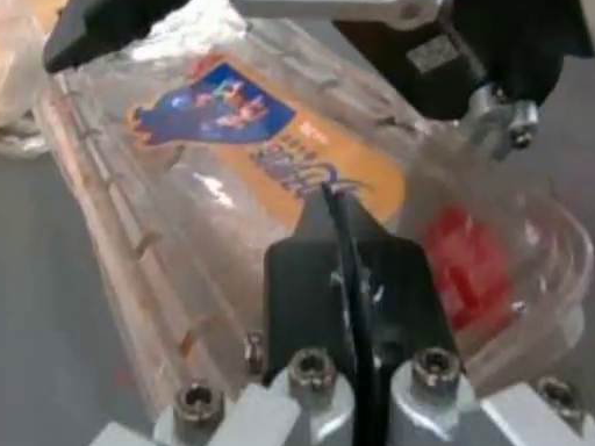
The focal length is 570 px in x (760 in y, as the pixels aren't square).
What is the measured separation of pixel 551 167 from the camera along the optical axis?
9.29 inches

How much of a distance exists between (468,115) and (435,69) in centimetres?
1.8

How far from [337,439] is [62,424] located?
0.109 m

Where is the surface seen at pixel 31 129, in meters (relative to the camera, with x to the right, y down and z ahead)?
(-0.132, -0.035, 0.278)

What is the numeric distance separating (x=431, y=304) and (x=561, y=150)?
169 millimetres

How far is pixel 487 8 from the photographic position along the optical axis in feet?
0.440

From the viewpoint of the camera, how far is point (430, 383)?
0.282 feet

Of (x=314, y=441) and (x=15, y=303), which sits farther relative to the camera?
(x=15, y=303)

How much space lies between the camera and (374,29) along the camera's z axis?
0.142m

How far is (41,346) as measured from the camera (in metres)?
0.184

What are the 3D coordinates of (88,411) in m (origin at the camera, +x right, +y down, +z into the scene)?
(-0.062, 0.042, 0.165)

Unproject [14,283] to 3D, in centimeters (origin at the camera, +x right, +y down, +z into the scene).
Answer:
(-10.5, 1.7, 20.6)

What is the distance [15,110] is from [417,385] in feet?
0.840

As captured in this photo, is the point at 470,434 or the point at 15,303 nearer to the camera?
the point at 470,434

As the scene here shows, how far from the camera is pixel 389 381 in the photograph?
0.093 m

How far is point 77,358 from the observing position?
180 mm

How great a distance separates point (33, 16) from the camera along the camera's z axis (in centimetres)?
29.5

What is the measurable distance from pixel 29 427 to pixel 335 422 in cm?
11.6

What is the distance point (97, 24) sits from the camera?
5.32 inches

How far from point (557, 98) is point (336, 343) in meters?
0.223
